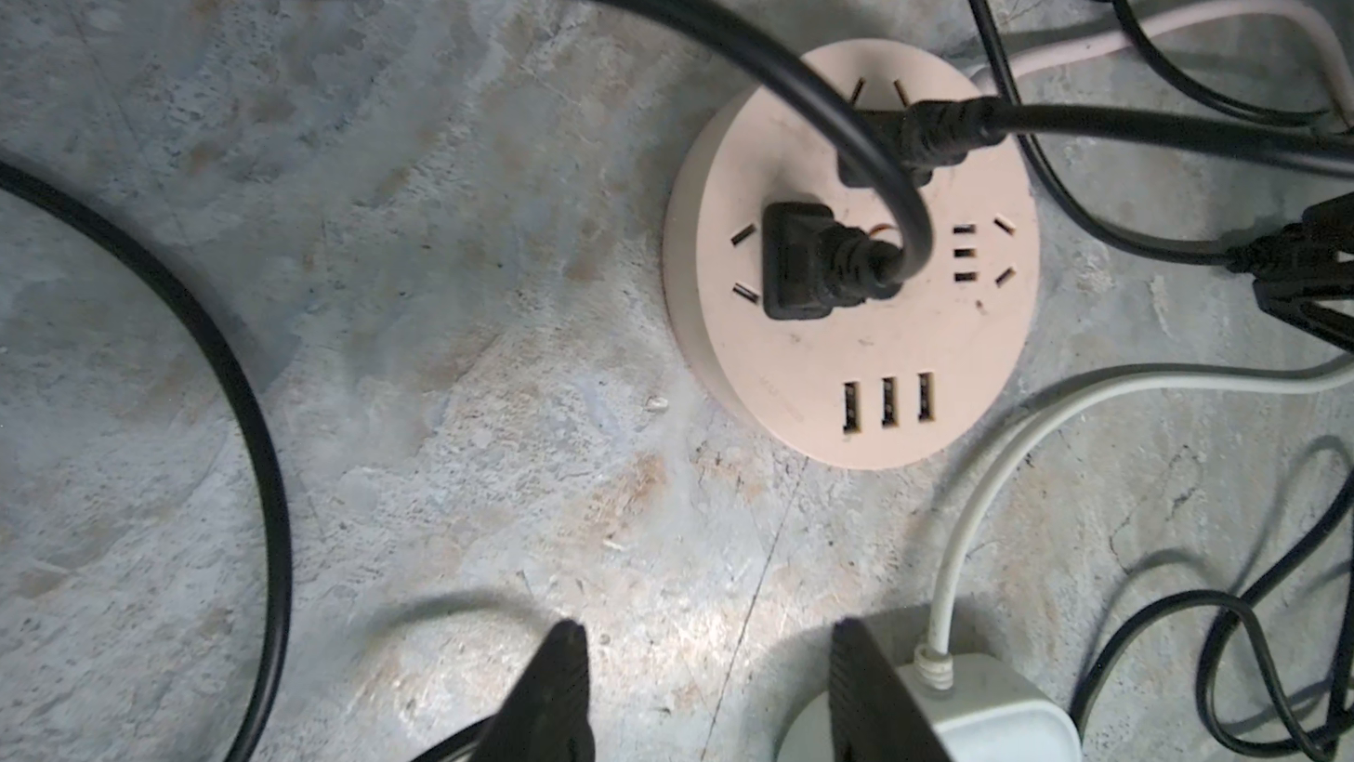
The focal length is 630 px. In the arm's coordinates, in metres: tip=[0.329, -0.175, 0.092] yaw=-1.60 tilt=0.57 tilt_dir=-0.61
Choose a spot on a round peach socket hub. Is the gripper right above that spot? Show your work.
Round peach socket hub: pixel (870, 383)
Spot straight below the gripper: (607, 481)
Gap right in the picture ≈ 0.065 m
Gap up in the picture ≈ 0.026 m
Picture right, in the arm's axes = (cos(yaw), sin(yaw)) = (cos(-1.60), sin(-1.60)) = (-0.029, -1.000)
Picture up, in the arm's axes = (-sin(yaw), cos(yaw)) = (1.000, -0.029)
Move = gap right * picture right + gap up * picture up = 0.065 * (-0.029, -1.000) + 0.026 * (1.000, -0.029) = (0.024, -0.066) m
Target = tip + move = (0.329, -0.175) + (0.024, -0.066) = (0.353, -0.241) m
Length of the move = sqrt(0.024^2 + (-0.066)^2) = 0.070 m
Lined up (within 0.02 m)? 0.070 >= 0.02, so no
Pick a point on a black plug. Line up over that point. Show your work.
Black plug: pixel (826, 267)
Spot straight below the gripper: (607, 481)
Gap right in the picture ≈ 0.037 m
Gap up in the picture ≈ 0.054 m
Picture right, in the arm's axes = (cos(yaw), sin(yaw)) = (cos(-1.60), sin(-1.60)) = (-0.029, -1.000)
Picture up, in the arm's axes = (-sin(yaw), cos(yaw)) = (1.000, -0.029)
Move = gap right * picture right + gap up * picture up = 0.037 * (-0.029, -1.000) + 0.054 * (1.000, -0.029) = (0.053, -0.039) m
Target = tip + move = (0.329, -0.175) + (0.053, -0.039) = (0.382, -0.214) m
Length of the move = sqrt(0.053^2 + (-0.039)^2) = 0.066 m
Lined up to begin with (within 0.02 m)? 0.066 >= 0.02, so no
